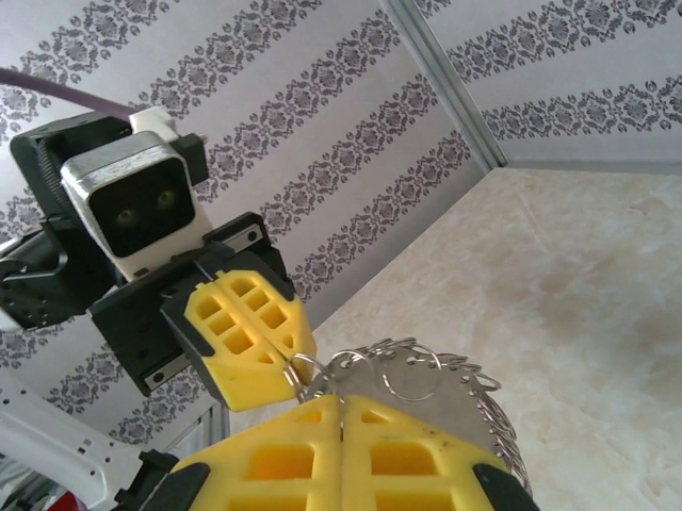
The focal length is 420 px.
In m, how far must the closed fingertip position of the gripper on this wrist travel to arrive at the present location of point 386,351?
0.09

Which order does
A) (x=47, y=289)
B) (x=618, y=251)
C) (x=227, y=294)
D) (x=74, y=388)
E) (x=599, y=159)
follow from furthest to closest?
(x=74, y=388), (x=599, y=159), (x=618, y=251), (x=47, y=289), (x=227, y=294)

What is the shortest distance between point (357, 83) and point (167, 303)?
0.70 metres

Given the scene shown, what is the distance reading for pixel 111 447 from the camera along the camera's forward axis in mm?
479

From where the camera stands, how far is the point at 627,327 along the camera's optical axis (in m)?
0.40

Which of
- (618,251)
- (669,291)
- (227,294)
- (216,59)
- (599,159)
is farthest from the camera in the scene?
(216,59)

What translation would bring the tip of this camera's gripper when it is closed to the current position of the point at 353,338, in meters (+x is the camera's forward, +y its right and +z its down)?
(0.608, 0.019, 0.095)

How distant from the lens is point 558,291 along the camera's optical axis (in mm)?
489

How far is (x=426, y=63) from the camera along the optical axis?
0.80 meters

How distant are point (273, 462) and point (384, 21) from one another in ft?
2.77

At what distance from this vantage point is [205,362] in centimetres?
17.0

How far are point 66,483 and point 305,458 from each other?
520 mm

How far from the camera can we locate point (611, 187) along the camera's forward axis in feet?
1.86

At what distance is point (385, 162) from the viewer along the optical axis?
2.726ft

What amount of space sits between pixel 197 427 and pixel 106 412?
0.17m

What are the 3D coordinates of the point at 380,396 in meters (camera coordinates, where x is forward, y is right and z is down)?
(0.167, 0.016, 0.055)

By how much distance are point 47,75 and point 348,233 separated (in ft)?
1.84

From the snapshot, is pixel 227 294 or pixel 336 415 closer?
pixel 336 415

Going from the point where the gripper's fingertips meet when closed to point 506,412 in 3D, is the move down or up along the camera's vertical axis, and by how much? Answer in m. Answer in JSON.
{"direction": "down", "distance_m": 0.116}

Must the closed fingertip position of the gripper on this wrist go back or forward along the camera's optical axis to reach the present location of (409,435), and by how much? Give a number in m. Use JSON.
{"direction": "back", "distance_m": 0.021}

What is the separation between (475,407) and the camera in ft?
0.55

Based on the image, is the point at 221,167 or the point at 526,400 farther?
the point at 221,167

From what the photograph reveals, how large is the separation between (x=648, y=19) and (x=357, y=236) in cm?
54.3

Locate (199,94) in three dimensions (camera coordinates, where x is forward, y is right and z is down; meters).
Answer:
(0.707, -0.240, -0.281)

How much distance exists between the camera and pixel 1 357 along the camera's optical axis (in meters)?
0.71

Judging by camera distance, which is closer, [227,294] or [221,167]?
[227,294]

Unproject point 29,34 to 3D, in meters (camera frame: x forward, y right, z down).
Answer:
(0.619, -0.465, -0.336)
